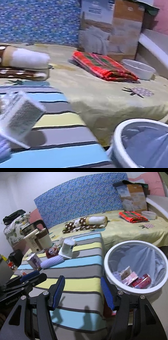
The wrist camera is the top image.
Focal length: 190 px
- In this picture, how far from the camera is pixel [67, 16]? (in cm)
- Approximately 152.9 cm.
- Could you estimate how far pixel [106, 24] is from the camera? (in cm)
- Approximately 128.6 cm.
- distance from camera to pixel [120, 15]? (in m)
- Approximately 1.248 m.
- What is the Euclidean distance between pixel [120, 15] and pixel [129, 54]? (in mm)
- Approximately 321 mm.
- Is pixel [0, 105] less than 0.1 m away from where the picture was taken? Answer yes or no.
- No.
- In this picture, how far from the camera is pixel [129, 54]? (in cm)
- Approximately 144.1 cm.
